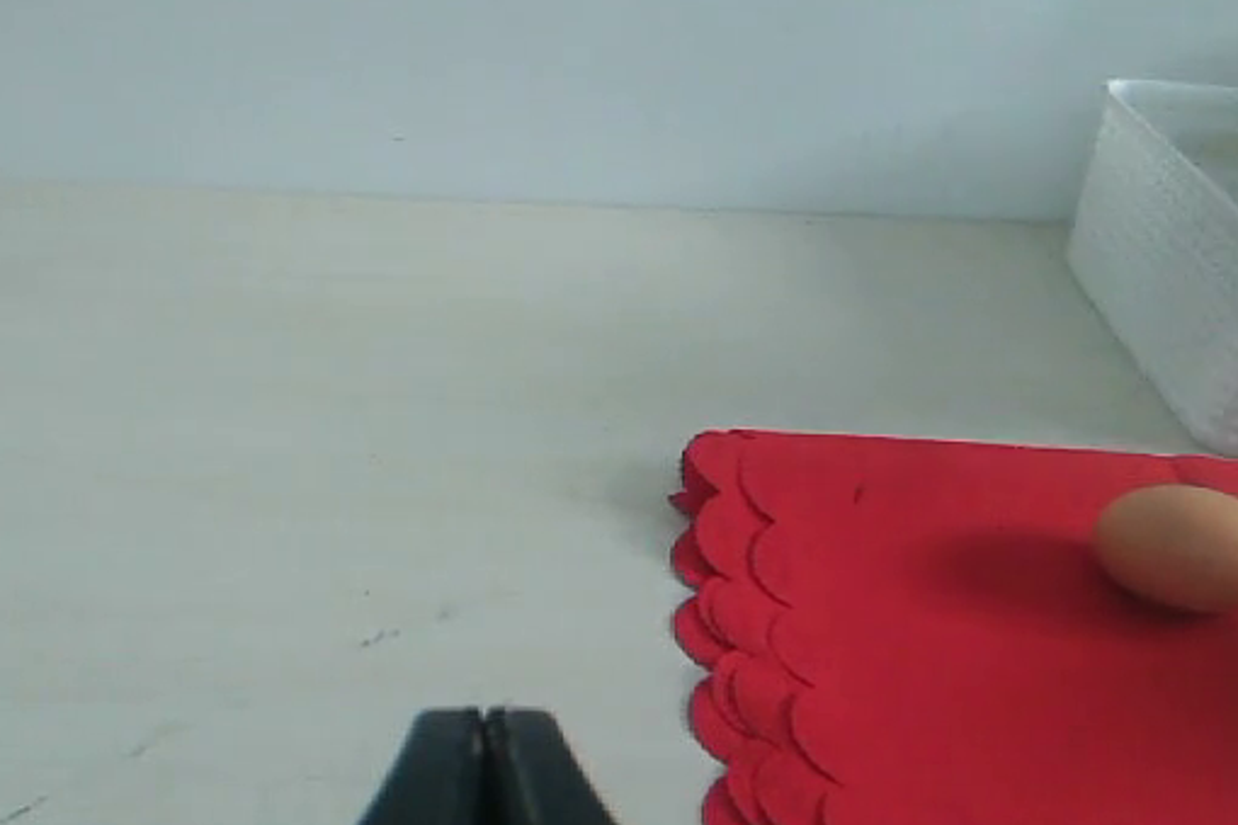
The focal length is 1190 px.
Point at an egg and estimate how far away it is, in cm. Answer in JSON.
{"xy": [1178, 544], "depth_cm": 38.2}
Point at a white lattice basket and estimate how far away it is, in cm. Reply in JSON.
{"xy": [1168, 226], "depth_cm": 49.7}
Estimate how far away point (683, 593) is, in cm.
40.1
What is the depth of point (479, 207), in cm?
65.7
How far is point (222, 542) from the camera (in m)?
0.411
